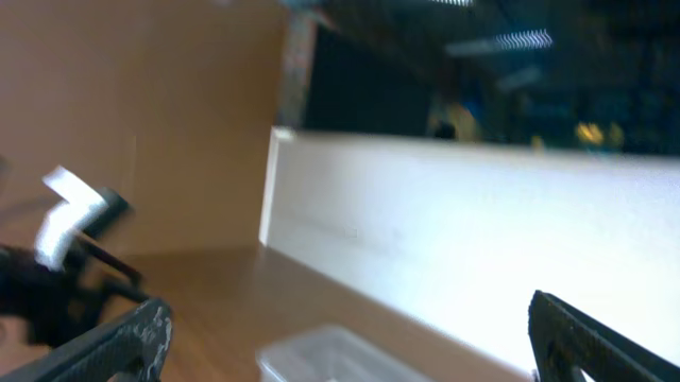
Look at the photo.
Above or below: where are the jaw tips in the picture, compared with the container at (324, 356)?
above
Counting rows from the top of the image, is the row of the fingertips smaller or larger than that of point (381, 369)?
smaller
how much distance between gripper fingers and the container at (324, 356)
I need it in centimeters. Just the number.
39
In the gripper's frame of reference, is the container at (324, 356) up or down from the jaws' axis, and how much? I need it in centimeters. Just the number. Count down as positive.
31
